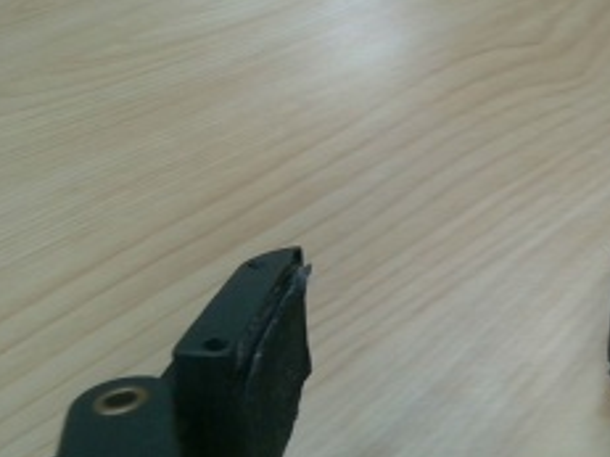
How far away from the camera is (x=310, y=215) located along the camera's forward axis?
0.19 metres

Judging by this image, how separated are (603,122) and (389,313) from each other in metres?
0.11

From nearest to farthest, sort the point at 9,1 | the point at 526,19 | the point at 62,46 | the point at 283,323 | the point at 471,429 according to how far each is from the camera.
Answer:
1. the point at 283,323
2. the point at 471,429
3. the point at 526,19
4. the point at 62,46
5. the point at 9,1

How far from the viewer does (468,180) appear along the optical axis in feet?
0.64

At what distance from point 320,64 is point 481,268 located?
0.373 ft

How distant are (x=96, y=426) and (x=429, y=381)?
0.350 feet

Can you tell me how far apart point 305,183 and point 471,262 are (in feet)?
0.21

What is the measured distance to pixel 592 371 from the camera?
148 mm

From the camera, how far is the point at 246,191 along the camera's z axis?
8.03 inches

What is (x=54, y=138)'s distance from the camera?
23.2cm

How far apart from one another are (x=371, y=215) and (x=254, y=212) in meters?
0.04

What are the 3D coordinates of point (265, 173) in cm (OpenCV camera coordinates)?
(-1.3, -1.9, 20.8)

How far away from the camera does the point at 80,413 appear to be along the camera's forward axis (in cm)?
6.9

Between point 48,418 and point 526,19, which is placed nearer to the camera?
point 48,418

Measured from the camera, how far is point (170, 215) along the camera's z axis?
0.20 meters

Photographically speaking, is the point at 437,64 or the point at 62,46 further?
the point at 62,46

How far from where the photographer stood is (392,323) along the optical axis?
0.17 metres

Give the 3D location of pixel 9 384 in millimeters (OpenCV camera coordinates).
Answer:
(-81, 44, 173)

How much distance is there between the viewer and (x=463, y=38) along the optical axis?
0.24 m

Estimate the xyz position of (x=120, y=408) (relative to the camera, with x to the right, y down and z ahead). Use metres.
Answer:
(-0.021, 0.021, 0.070)

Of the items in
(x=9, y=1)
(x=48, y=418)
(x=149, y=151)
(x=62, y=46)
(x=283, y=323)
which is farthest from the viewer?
(x=9, y=1)

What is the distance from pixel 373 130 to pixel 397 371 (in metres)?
0.10
